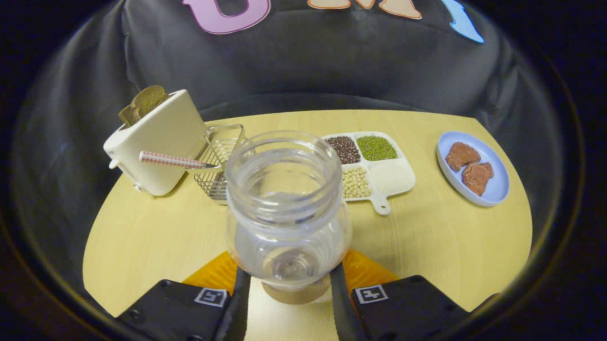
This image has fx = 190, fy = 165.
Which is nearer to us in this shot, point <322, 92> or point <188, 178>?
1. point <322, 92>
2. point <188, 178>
2
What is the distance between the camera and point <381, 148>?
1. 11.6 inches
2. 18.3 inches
1
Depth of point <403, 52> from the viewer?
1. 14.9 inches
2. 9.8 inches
1
